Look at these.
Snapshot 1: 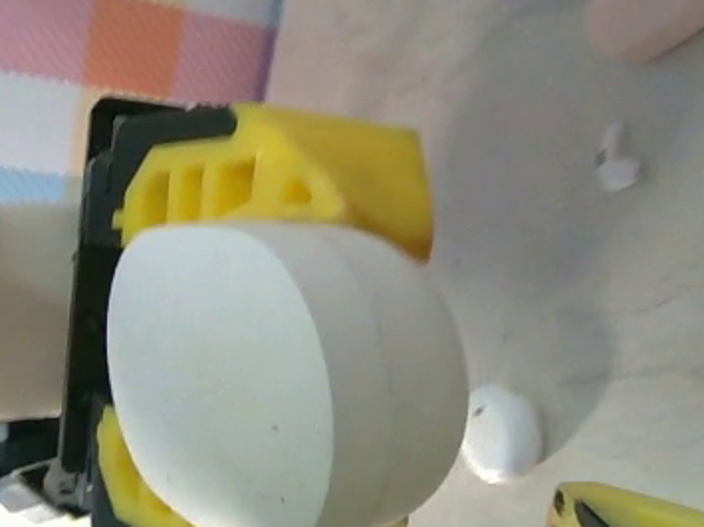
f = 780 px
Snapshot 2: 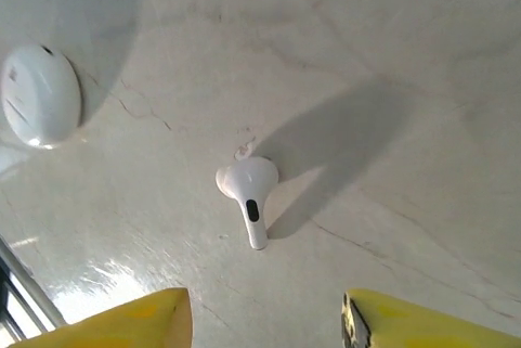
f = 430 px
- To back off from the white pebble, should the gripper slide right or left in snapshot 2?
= right
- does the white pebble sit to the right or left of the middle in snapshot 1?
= right
